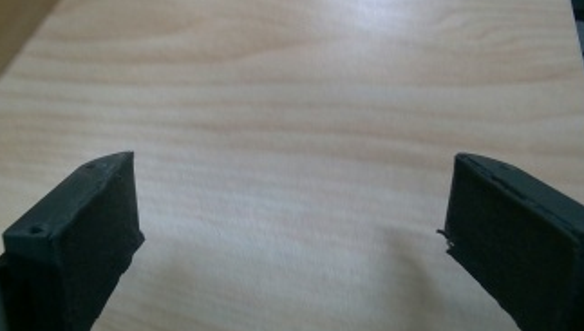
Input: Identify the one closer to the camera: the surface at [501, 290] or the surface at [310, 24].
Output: Should be the surface at [501, 290].
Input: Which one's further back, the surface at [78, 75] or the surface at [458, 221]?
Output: The surface at [78, 75] is more distant.
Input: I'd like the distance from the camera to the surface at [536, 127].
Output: Approximately 14.2 cm.
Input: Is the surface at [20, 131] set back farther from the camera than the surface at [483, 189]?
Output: yes
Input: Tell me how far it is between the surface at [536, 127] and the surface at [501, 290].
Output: It comes to 8.3 cm.
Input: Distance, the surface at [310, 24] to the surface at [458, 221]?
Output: Straight line: 10.2 cm.
